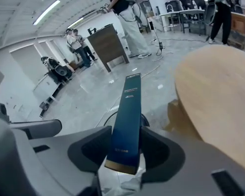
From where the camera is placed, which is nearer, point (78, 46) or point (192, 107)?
point (192, 107)

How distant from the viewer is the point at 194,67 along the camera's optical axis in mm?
141

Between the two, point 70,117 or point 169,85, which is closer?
point 169,85

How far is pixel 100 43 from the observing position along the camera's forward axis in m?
1.005

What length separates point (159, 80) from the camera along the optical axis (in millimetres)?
759

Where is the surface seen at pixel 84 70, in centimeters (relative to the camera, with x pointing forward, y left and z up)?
(240.5, 135.9, 93.2)

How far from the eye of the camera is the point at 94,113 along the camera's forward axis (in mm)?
851

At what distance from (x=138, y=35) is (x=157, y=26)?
2719 mm

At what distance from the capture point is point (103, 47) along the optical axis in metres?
1.064

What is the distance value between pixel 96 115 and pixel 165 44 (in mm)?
1947

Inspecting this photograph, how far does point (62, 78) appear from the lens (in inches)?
93.89

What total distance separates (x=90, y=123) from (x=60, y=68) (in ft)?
8.729

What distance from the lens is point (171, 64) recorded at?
2.740 feet

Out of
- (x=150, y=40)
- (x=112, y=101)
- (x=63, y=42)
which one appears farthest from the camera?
(x=63, y=42)

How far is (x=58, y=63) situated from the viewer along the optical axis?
209.4 centimetres

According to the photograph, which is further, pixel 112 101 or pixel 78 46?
pixel 78 46

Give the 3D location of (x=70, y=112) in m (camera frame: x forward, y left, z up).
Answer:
(1.086, 0.827, -0.247)

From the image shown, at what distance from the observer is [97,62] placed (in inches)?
95.10

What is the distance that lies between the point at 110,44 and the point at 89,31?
0.615m

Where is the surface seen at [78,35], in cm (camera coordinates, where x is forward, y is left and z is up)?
(206.0, 167.6, 227.9)

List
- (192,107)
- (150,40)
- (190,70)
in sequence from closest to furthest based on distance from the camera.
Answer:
(192,107) → (190,70) → (150,40)

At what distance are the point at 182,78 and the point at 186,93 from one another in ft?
0.138

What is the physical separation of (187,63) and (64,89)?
288.2cm
